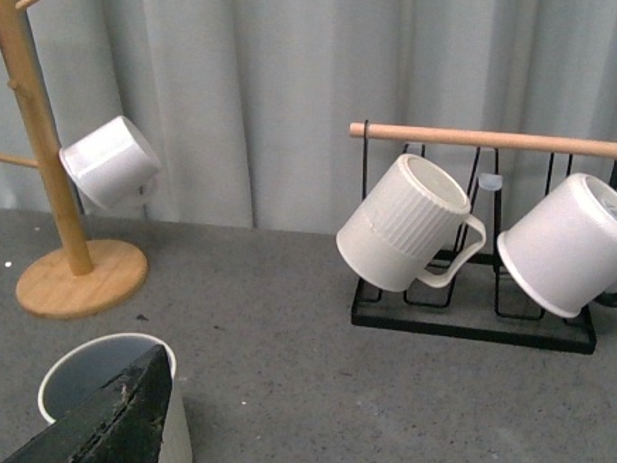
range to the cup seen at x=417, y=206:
44.9 centimetres
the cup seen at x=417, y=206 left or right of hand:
right
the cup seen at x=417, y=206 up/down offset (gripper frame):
down 13.6 centimetres
